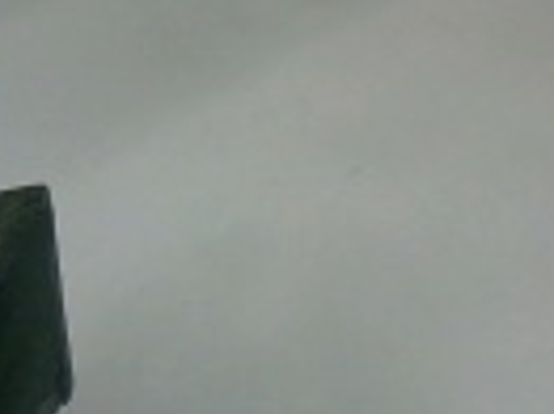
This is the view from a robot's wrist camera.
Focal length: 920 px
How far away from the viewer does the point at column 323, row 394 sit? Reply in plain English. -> Maybe 162 mm.
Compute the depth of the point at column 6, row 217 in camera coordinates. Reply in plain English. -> 85 mm or so.
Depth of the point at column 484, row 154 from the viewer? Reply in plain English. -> Roughly 194 mm from the viewpoint.
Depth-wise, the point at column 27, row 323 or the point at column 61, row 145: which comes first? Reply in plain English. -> The point at column 27, row 323 is closest.
